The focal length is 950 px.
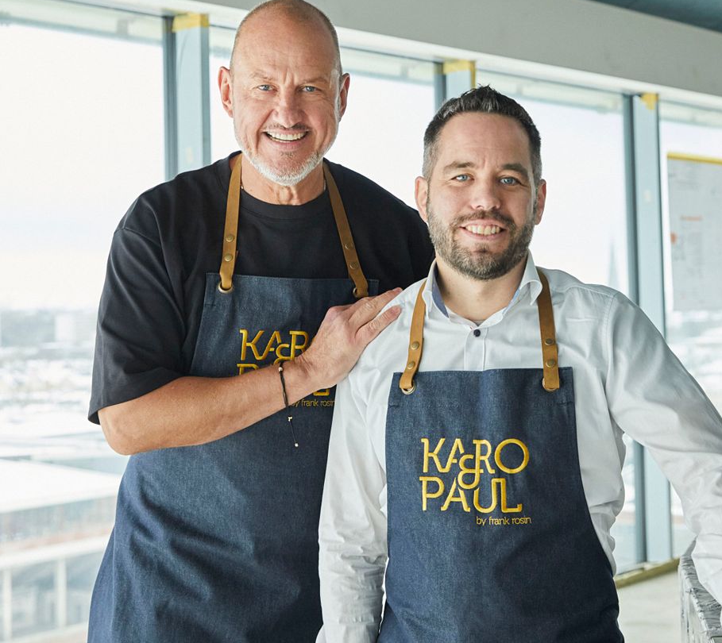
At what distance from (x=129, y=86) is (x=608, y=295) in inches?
95.7

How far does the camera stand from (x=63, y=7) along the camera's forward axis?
3.32m

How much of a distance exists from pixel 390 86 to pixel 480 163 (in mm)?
2812

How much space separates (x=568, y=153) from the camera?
17.1 feet

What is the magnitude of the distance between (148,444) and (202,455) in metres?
0.11

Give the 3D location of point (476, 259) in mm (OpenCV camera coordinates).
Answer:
(199, -107, 1646)

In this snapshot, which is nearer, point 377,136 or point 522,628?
point 522,628

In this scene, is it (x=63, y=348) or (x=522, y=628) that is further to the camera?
(x=63, y=348)

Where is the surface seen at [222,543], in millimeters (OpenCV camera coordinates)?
(-268, 427, 1829)

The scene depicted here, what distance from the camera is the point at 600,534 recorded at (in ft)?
5.08

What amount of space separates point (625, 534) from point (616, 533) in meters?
0.07

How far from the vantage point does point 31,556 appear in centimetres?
326

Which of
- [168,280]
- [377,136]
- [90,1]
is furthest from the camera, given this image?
[377,136]

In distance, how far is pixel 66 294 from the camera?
134 inches

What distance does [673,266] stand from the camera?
5607 mm

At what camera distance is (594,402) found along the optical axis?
5.11 feet

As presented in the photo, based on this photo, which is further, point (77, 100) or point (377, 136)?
point (377, 136)

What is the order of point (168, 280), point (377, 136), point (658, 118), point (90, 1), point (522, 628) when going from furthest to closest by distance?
point (658, 118) → point (377, 136) → point (90, 1) → point (168, 280) → point (522, 628)

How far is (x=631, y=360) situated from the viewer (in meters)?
1.53

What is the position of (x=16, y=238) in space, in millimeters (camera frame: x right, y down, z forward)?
(-1182, -285, 3263)

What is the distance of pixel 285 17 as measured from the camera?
6.03 ft

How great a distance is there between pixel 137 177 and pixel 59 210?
33 centimetres

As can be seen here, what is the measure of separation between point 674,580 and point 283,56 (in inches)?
170
